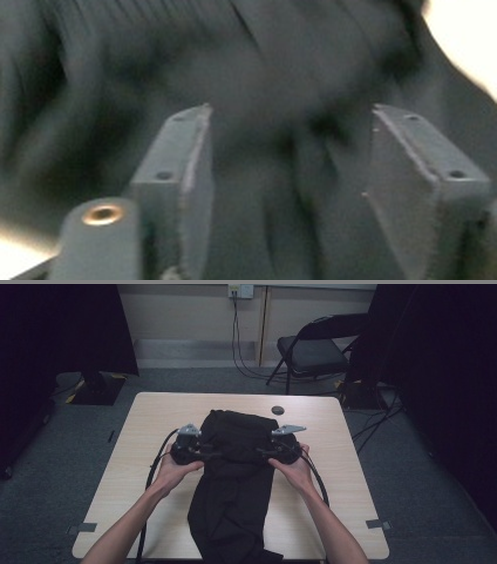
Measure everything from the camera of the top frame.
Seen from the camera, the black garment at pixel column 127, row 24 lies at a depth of 16.8 centimetres.
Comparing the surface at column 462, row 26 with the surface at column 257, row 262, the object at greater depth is the surface at column 462, row 26.
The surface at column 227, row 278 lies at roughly 16.5 centimetres from the camera.
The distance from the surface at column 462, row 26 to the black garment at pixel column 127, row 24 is 22.0 centimetres.
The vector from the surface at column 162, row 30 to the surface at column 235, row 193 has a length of 7.3 centimetres.
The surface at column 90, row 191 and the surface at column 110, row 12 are 7.1 centimetres apart.
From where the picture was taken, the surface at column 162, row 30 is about 17.4 centimetres away.
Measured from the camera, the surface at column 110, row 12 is 16.7 centimetres away.
